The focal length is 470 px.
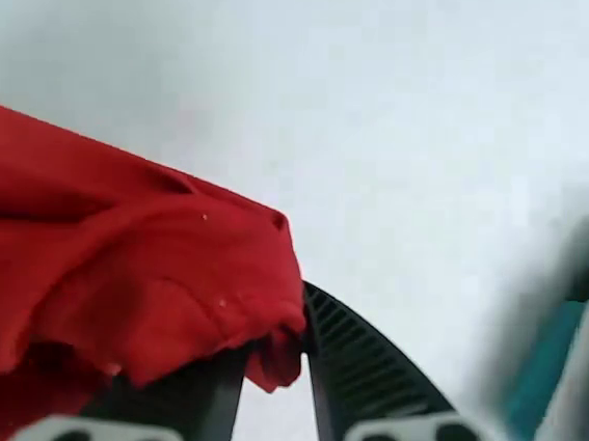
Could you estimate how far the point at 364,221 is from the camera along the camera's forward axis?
260mm

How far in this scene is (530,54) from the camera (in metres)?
0.27

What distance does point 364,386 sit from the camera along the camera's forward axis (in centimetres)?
9.4

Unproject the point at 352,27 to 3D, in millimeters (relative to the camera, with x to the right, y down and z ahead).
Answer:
(33, -108, 265)

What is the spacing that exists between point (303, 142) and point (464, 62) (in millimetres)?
103

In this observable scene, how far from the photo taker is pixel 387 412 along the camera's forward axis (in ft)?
0.28

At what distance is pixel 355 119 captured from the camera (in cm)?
26.3

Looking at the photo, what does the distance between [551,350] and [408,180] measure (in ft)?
0.38

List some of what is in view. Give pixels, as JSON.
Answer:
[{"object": "red shirt", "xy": [119, 279]}]

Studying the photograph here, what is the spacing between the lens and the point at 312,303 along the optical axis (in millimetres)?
131

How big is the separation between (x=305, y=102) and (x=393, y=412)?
0.20 meters

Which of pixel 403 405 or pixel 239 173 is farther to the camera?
pixel 239 173

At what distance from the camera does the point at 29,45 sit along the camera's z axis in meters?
0.25

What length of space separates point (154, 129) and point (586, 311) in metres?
0.24

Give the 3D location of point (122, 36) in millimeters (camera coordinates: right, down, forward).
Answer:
(-94, -100, 257)

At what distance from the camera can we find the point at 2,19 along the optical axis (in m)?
0.25

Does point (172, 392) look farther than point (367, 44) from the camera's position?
No
